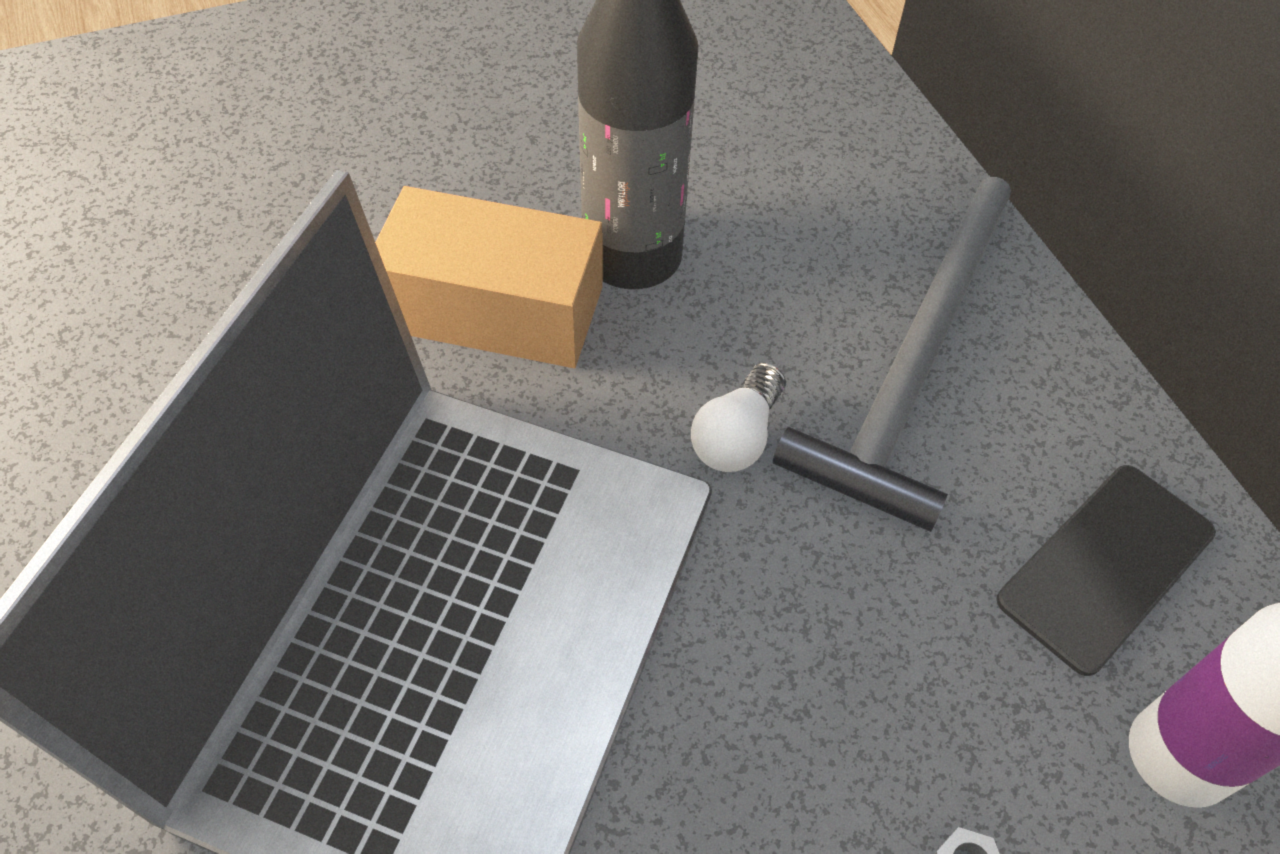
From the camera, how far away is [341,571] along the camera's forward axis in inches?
26.11

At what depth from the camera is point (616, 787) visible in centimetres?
60.7

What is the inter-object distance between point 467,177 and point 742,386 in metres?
0.309

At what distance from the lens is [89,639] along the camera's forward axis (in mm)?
491

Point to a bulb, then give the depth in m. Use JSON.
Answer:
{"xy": [737, 421], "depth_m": 0.689}

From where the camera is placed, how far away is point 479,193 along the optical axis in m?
0.866

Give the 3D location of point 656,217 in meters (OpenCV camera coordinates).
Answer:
(0.011, -0.145, 0.756)

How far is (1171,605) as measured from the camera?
67.7 centimetres

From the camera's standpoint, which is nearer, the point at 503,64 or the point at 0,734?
the point at 0,734

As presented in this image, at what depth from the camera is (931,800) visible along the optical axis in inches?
23.89

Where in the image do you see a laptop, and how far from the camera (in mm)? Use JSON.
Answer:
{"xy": [343, 589], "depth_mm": 658}

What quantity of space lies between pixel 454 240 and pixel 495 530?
0.205 m

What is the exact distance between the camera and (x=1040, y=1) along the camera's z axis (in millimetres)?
1097

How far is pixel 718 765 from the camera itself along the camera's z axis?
61.5 centimetres

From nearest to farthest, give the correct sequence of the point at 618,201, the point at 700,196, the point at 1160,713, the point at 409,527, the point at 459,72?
the point at 1160,713 → the point at 409,527 → the point at 618,201 → the point at 700,196 → the point at 459,72

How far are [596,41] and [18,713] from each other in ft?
1.534

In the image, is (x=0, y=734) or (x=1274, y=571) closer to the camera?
(x=0, y=734)

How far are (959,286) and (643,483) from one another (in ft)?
0.922

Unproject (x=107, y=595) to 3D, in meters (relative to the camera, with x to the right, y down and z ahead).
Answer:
(-0.241, 0.076, 0.495)
